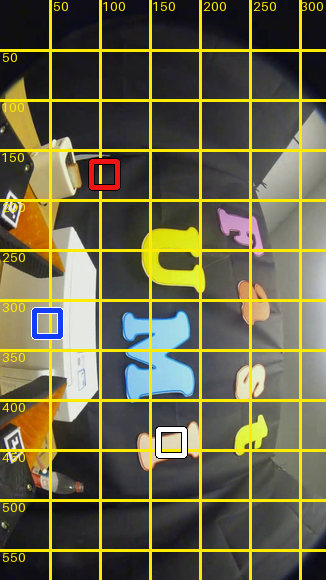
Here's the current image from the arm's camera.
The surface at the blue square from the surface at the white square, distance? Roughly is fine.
26 in

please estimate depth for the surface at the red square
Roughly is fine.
35 in

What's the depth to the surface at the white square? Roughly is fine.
24 in

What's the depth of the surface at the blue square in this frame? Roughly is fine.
12 in

